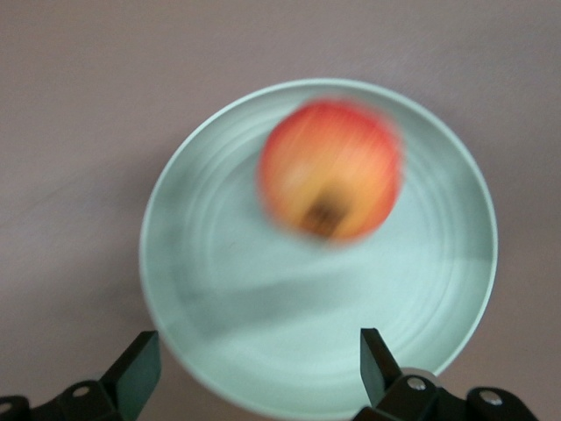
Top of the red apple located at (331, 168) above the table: 73 mm
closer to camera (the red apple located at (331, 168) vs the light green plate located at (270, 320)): the red apple
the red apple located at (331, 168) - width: 70 mm
